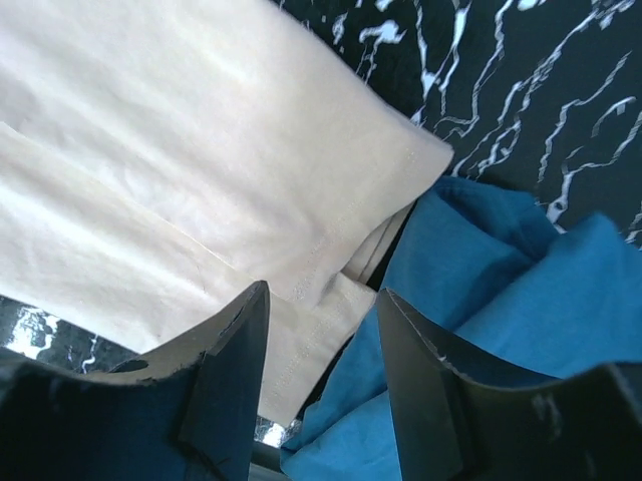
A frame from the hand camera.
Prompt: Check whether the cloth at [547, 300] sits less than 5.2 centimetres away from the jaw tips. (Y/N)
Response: N

